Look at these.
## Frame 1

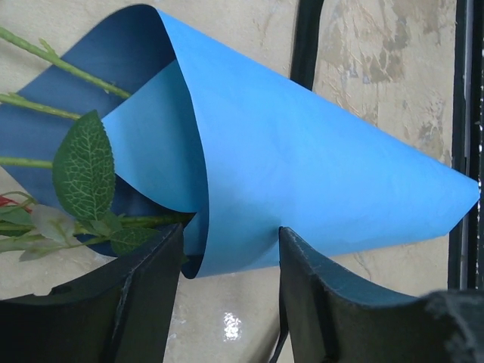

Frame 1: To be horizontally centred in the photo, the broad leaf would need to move right.
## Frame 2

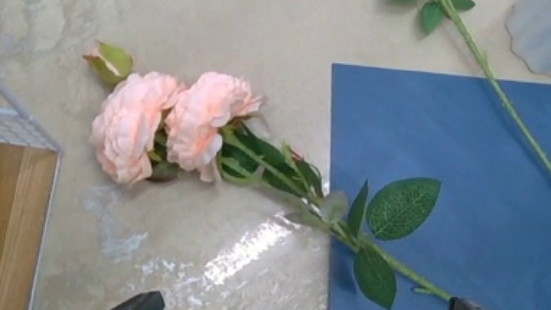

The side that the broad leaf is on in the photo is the right.
